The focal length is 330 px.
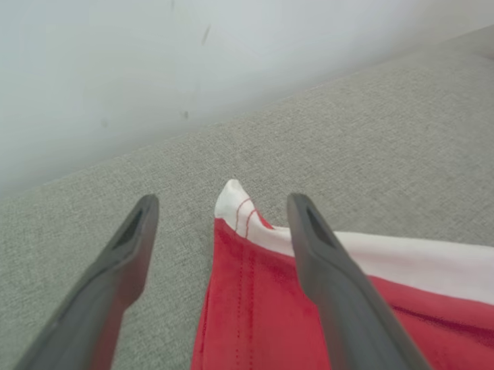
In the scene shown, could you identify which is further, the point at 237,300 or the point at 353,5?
the point at 353,5

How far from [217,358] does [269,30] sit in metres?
0.35

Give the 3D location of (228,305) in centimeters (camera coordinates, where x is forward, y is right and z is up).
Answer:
(14.1, -0.8, -5.3)

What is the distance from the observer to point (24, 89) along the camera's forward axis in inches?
10.60

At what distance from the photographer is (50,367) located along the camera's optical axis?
5.7 cm

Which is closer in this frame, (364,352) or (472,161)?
(364,352)

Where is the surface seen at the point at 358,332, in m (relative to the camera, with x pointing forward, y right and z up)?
(0.065, 0.022, -0.029)

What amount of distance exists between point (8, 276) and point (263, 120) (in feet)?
0.65

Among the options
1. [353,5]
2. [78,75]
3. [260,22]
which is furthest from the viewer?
[353,5]

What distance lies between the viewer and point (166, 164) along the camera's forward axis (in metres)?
0.21

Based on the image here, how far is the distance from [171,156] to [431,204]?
0.17m

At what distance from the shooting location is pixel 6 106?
0.882 ft

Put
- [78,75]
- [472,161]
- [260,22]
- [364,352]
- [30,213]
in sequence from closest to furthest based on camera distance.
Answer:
1. [364,352]
2. [30,213]
3. [472,161]
4. [78,75]
5. [260,22]

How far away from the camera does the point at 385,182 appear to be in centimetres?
21.6

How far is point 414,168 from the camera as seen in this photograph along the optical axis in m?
0.23

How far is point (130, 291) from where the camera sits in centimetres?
8.5

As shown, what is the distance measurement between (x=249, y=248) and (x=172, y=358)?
0.196 ft

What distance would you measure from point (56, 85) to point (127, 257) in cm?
26.8

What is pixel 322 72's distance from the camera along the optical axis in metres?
0.48

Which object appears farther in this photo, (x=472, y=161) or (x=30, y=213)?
(x=472, y=161)

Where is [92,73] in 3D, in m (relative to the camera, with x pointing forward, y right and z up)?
(0.296, -0.143, 0.104)

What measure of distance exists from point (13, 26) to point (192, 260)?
235 millimetres

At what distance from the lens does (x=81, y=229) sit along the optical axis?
17.1 centimetres
